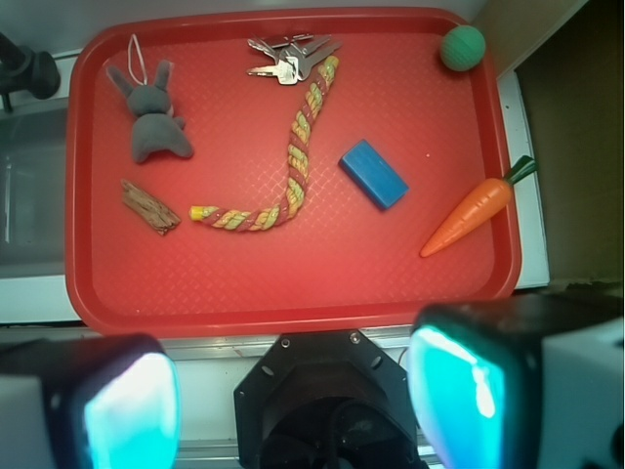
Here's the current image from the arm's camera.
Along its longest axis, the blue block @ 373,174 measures 67 mm.
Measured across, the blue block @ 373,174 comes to 35 mm.
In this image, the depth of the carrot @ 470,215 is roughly 306 mm.
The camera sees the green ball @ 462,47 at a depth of 306 mm.
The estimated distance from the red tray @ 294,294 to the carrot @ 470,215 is 187 mm.
